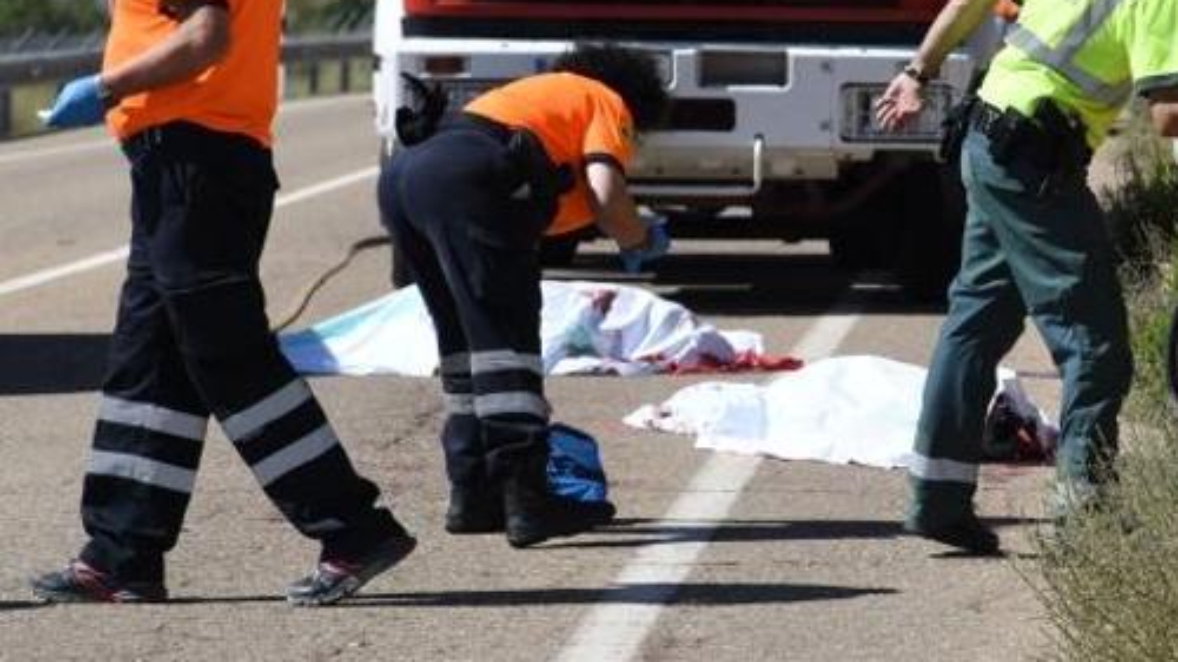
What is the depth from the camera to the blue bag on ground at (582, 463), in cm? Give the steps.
Edges: (578, 428), (578, 502)
Real span across the line of sight ≈ 19.3 cm
Span in the image = 502 - 428 = 74 px
Focal length ≈ 7410 px
Distance from the camera = focal length × real span / span in the image = 7410 × 19.3 / 74 = 1932.6 cm
